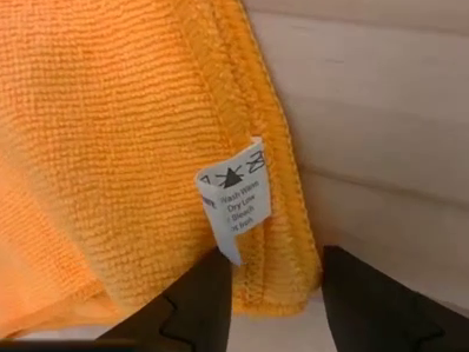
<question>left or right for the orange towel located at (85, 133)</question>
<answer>left</answer>
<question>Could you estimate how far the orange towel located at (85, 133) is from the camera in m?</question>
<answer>0.109 m</answer>
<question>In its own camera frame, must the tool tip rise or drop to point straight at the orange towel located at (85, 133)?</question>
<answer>up</answer>
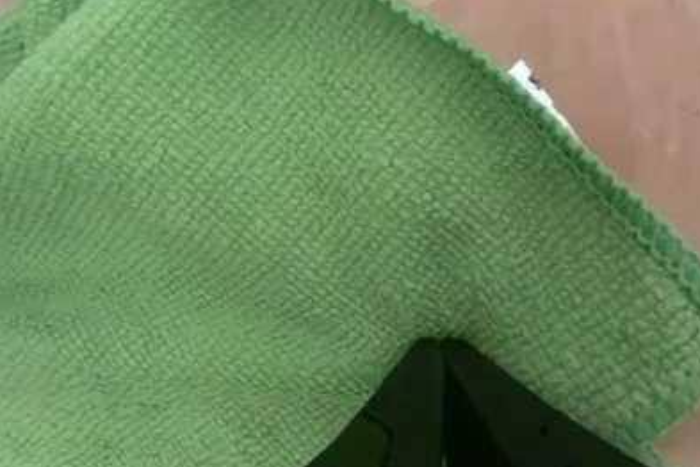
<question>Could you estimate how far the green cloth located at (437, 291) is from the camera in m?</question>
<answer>0.106 m</answer>
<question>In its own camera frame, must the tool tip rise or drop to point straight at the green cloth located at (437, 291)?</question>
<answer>up</answer>
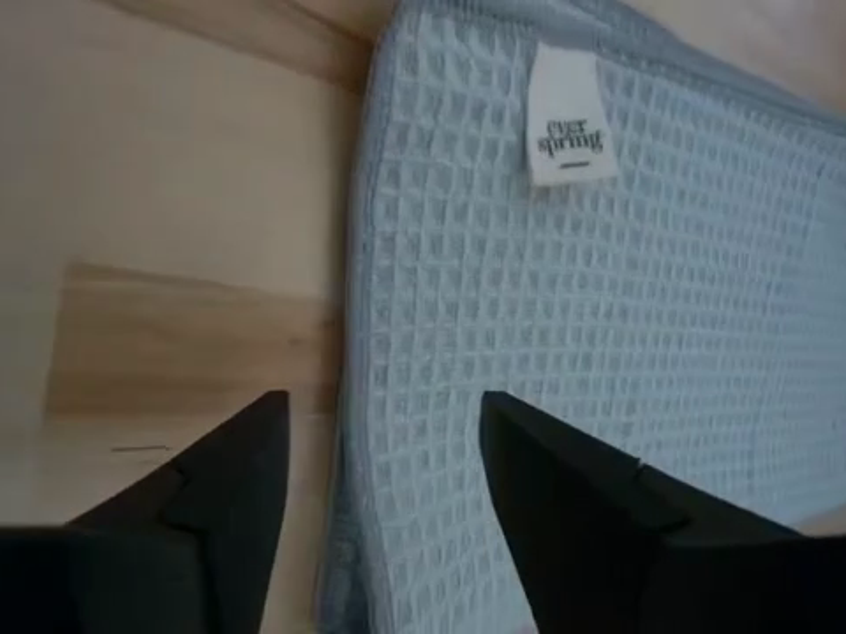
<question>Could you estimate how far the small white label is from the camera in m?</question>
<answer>0.148 m</answer>
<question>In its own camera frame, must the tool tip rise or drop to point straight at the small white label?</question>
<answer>up</answer>
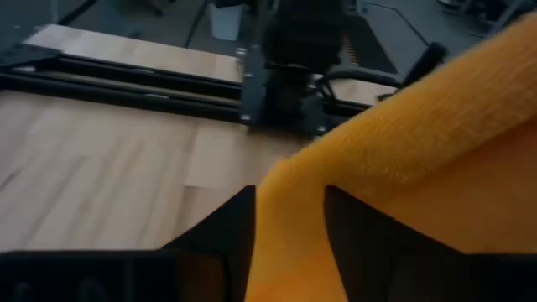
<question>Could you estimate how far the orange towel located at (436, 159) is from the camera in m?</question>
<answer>0.097 m</answer>
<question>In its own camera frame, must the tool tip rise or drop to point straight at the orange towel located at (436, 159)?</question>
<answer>up</answer>
